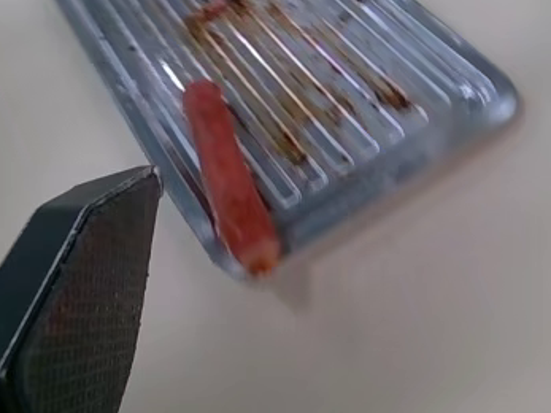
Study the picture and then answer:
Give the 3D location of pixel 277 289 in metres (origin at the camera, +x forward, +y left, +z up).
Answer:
(0.222, -0.001, -0.029)

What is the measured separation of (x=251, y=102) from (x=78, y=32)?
10.6cm

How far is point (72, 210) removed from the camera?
77 millimetres

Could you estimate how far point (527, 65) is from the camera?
256mm

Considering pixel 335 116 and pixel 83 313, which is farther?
pixel 335 116

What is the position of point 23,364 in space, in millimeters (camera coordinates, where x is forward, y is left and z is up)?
(61, 24, -15)

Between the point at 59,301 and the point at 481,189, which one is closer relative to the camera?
the point at 59,301

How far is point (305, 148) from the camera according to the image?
252 millimetres

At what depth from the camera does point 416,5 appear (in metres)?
0.28

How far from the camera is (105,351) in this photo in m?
0.08

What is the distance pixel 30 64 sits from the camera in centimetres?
30.3

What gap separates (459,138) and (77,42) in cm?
19.0

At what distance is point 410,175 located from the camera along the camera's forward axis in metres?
0.24

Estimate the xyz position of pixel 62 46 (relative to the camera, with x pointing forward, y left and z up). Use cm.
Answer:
(30.5, 10.5, 7.9)

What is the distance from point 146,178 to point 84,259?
1.01 inches

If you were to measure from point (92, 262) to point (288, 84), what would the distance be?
20.7 centimetres

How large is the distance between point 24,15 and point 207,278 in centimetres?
19.2

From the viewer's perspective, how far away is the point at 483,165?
23.5 centimetres

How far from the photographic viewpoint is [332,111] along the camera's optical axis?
0.26 metres

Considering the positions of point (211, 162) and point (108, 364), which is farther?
point (211, 162)

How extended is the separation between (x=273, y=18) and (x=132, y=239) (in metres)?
0.23
